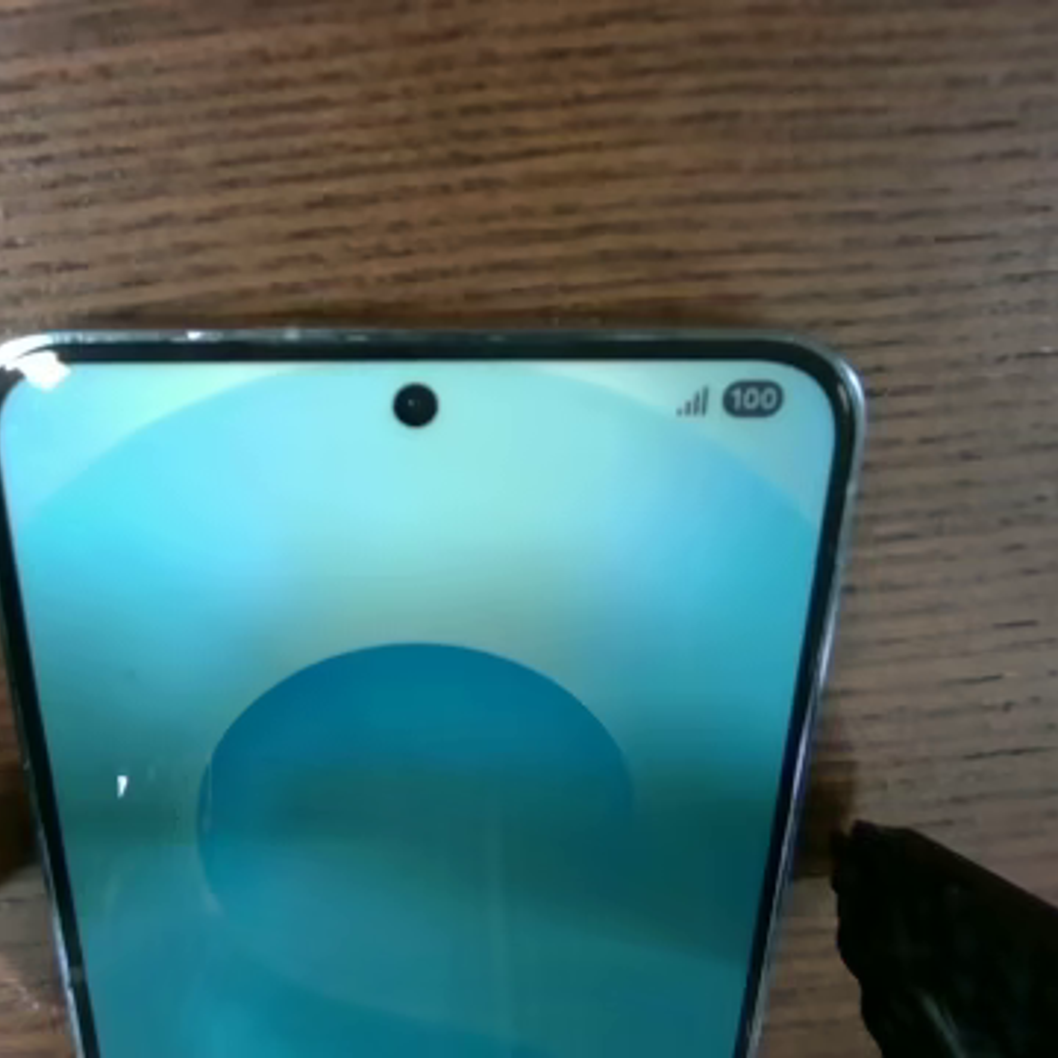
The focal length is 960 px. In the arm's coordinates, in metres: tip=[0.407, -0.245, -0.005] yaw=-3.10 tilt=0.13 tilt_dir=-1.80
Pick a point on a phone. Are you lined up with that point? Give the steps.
Phone: pixel (412, 571)
Going straight down, the gripper lands at: (409, 869)
Gap right in the picture: about -0.001 m
Gap up in the picture: about 0.032 m
Picture right, in the arm's axes = (cos(yaw), sin(yaw)) = (cos(-3.10), sin(-3.10)) = (-0.999, -0.042)
Picture up, in the arm's axes = (-sin(yaw), cos(yaw)) = (0.042, -0.999)
Move = gap right * picture right + gap up * picture up = -0.001 * (-0.999, -0.042) + 0.032 * (0.042, -0.999) = (0.002, -0.032) m
Target = tip + move = (0.407, -0.245) + (0.002, -0.032) = (0.409, -0.277) m
Length of the move = sqrt(0.002^2 + (-0.032)^2) = 0.032 m
Lined up (within 0.02 m)? 0.032 >= 0.02, so no
